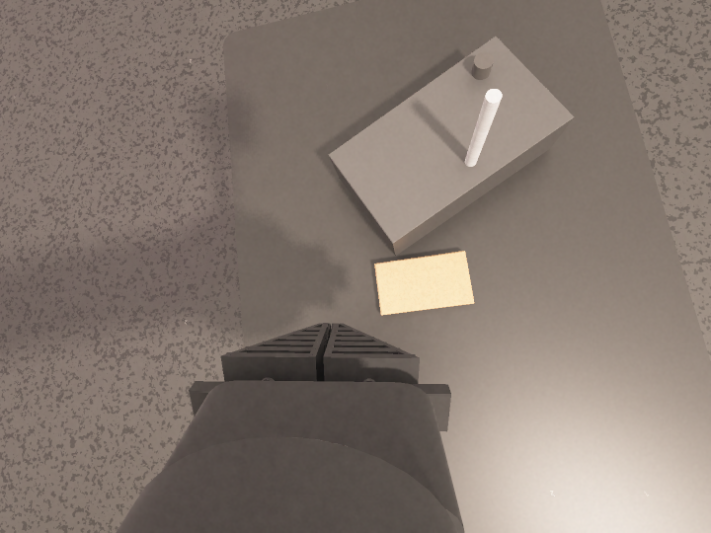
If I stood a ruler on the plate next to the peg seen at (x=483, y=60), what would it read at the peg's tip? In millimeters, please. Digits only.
10

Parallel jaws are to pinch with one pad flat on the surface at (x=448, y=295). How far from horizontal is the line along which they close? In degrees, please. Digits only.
90

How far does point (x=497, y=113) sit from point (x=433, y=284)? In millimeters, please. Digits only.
111

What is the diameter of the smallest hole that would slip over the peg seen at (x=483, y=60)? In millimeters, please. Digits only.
11

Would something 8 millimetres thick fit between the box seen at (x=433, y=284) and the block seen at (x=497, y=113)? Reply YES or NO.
NO

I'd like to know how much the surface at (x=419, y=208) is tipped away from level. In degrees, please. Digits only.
0

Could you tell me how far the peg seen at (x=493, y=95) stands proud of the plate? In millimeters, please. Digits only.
62

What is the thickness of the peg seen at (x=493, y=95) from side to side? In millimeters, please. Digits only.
7

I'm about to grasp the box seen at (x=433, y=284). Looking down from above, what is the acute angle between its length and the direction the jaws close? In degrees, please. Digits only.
7

